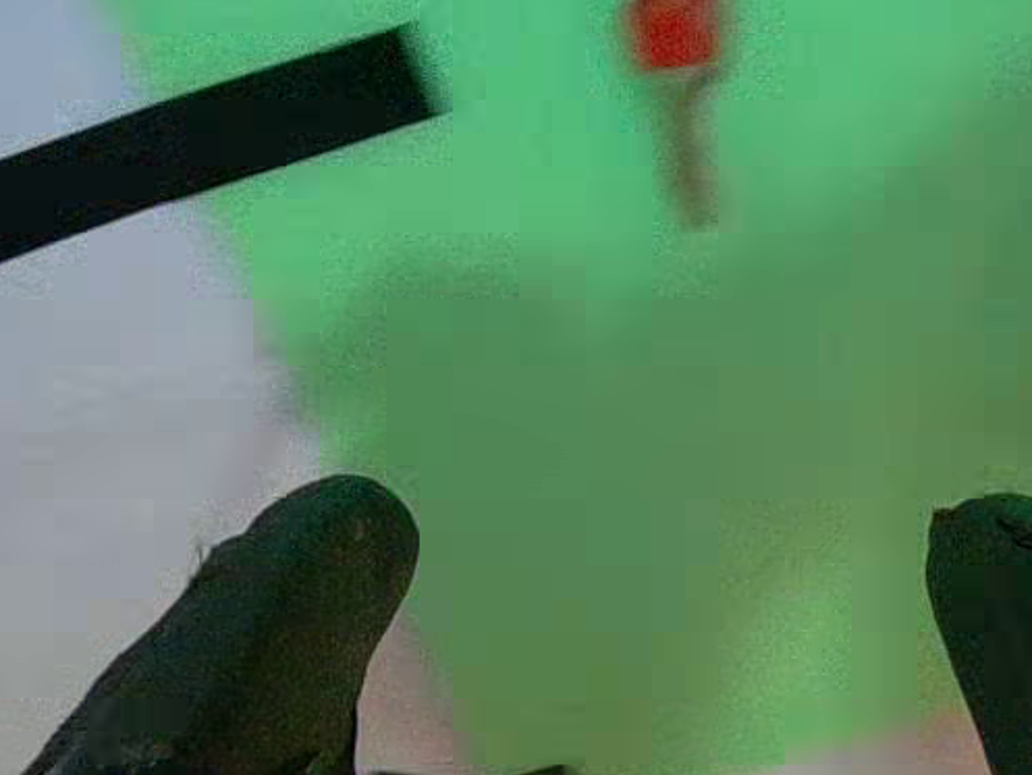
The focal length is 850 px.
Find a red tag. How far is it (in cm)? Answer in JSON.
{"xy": [675, 9], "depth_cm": 16.7}
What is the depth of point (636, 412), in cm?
22.3
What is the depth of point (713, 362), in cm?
21.8
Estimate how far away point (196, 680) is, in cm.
6.3
